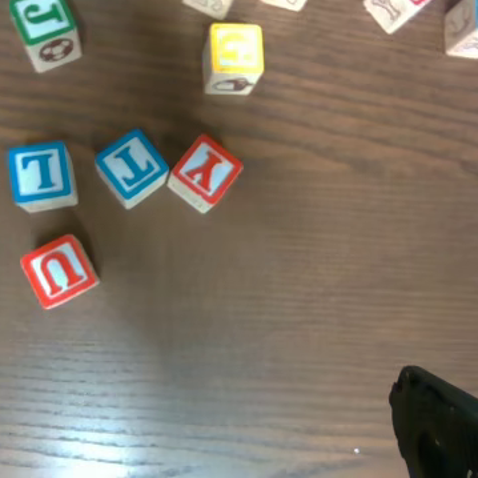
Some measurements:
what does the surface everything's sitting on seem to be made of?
it looks like dark brown wood.

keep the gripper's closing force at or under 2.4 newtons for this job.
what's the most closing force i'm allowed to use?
2.4 newtons

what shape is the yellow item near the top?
a cube

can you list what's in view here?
there are several letter blocks with red, blue, green and yellow edges on a brown tabletop, plus part of a black gripper at the lower right.

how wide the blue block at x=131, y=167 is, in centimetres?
3.3

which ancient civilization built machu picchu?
the inca built machu picchu.

